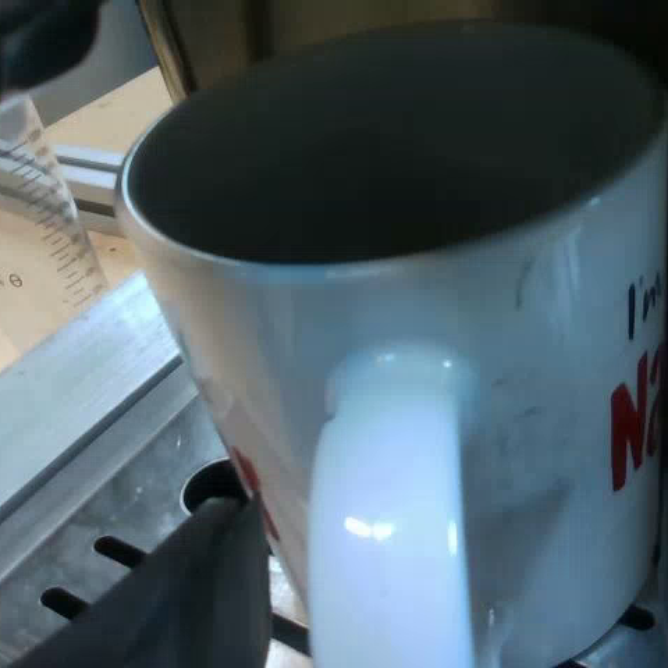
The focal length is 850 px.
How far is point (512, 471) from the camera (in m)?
0.121
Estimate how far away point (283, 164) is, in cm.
16.3
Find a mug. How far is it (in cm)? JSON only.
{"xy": [397, 230], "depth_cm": 17.9}
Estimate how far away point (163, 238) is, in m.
0.108
